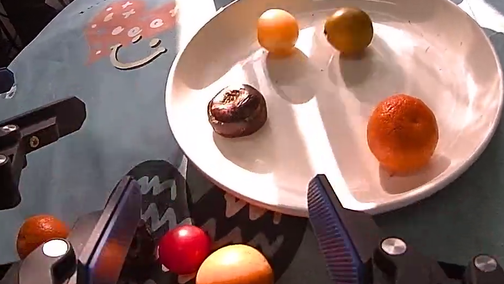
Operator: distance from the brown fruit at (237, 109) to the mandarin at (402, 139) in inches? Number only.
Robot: 4.2
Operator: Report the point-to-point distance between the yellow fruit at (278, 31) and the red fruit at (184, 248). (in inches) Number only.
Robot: 7.1
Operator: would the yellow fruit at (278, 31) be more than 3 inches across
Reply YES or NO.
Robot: NO.
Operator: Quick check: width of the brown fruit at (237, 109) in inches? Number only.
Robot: 1.6
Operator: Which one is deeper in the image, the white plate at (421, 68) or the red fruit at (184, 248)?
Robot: white plate
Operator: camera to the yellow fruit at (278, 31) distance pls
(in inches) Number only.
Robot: 10.6
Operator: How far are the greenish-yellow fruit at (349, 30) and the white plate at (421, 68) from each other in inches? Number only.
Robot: 2.6
